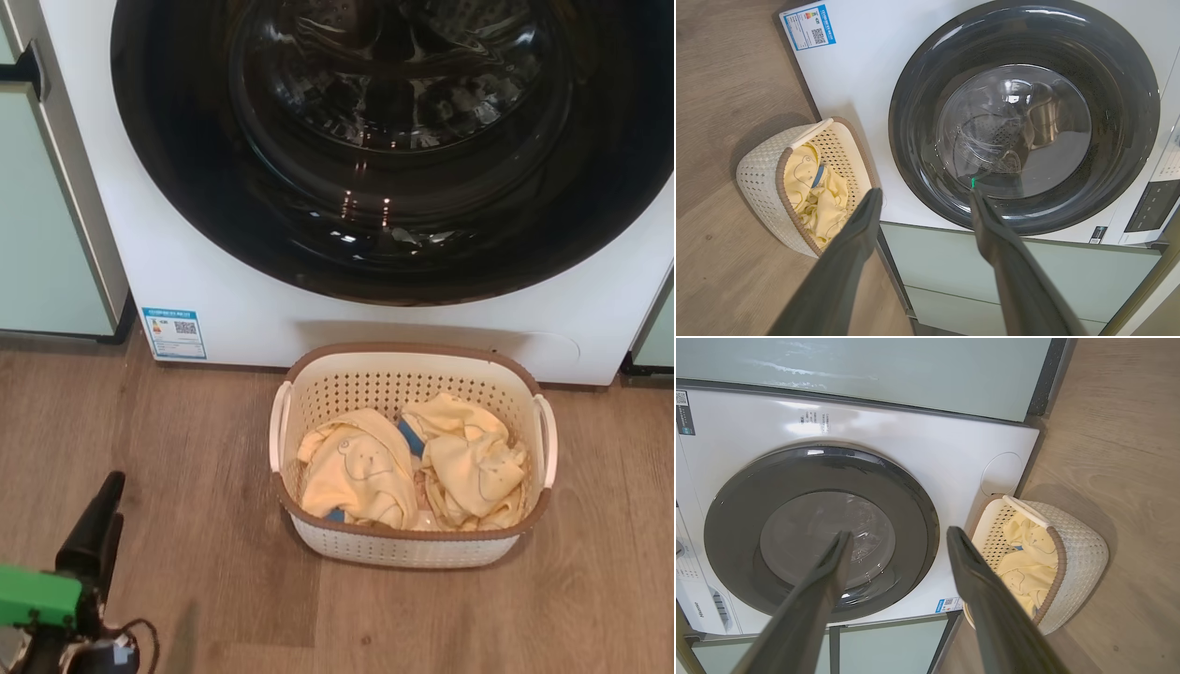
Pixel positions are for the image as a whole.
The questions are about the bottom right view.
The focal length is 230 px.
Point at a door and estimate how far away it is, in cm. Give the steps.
Position in the image: (744, 524)
Edge pixels: (706, 517), (938, 547)
Apparent size = √((938 − 706)² + (547 − 517)²) = 234 px
True size ≈ 45.7 cm
Depth = focal length × true size ÷ apparent size = 230 × 45.7 ÷ 234 = 44.9 cm
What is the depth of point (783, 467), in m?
0.38
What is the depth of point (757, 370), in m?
0.33
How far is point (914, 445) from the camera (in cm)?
44.9
